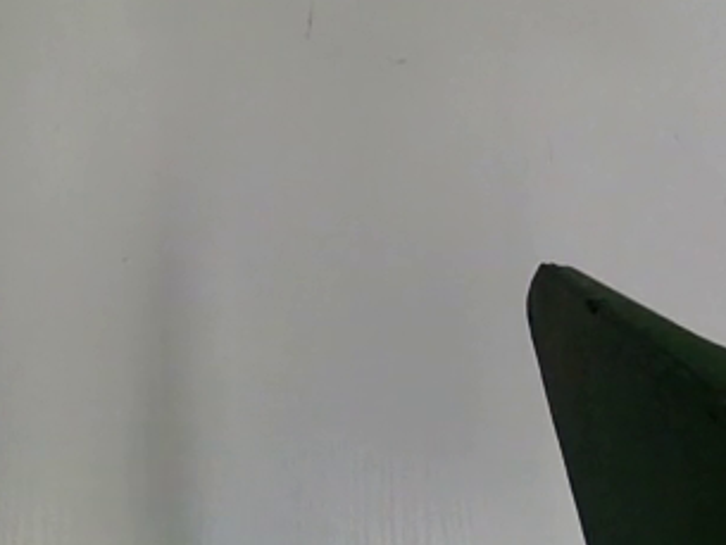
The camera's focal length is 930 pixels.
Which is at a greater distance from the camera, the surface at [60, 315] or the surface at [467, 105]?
The surface at [467, 105]
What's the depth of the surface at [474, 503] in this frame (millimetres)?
382mm
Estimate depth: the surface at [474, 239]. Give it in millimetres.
413mm
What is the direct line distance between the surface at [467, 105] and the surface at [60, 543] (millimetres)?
253mm
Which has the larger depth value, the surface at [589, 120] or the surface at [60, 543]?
The surface at [589, 120]
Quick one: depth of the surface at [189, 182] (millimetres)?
394mm
